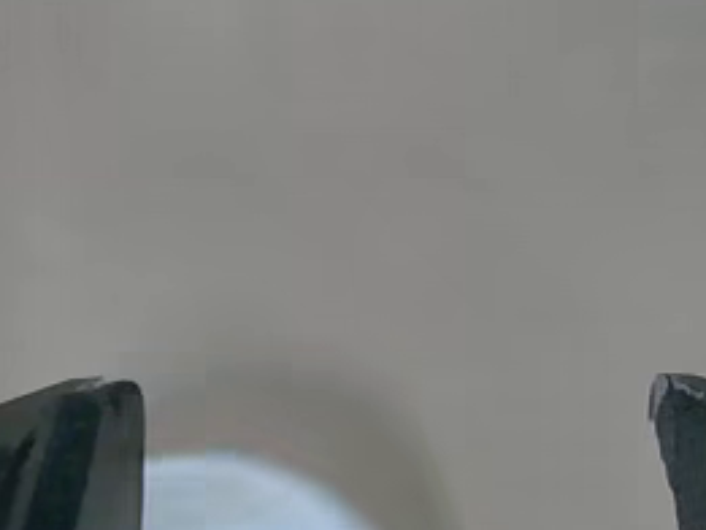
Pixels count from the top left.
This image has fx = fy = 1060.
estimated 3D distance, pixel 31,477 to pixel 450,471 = 11.4 cm
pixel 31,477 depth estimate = 7.0 cm
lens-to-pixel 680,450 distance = 9.8 cm
